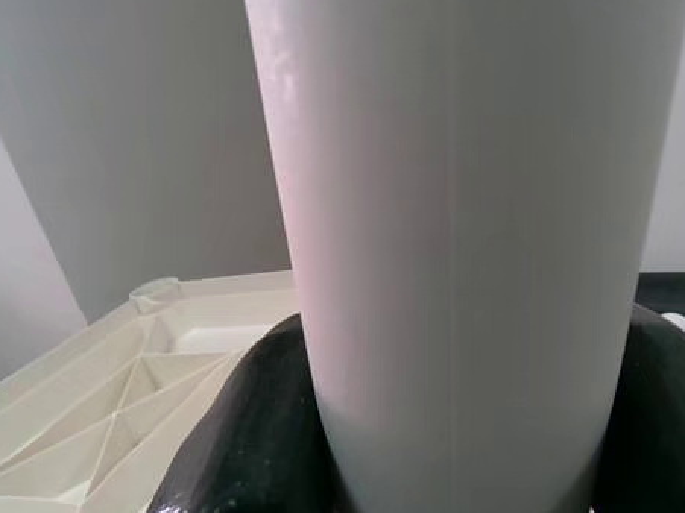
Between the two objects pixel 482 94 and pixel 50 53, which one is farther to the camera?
pixel 50 53

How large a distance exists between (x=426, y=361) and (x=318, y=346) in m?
0.012

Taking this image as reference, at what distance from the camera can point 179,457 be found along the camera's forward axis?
0.203 feet

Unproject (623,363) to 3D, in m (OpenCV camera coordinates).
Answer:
(0.031, 0.012, 0.065)

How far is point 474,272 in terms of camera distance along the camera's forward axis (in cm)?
5.2

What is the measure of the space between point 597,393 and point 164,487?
44 mm

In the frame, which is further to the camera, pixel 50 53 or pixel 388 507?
pixel 50 53

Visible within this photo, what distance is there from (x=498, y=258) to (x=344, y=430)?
25 mm

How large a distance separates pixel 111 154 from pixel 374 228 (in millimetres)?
869

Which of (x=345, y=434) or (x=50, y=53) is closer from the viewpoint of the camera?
(x=345, y=434)

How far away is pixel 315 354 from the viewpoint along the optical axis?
63 mm

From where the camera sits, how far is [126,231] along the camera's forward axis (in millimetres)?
884

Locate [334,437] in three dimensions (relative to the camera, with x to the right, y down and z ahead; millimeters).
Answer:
(-1, 19, 65)

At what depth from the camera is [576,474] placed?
63mm

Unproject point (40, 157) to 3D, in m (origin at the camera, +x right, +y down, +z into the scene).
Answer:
(-0.411, -0.135, 0.882)

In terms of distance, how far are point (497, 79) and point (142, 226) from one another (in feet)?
2.861

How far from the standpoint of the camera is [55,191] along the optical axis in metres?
0.895

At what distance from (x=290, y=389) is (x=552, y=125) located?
0.037 meters

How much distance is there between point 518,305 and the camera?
52 mm

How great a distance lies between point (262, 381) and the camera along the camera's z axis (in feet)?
0.216

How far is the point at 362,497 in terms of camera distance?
0.066 metres
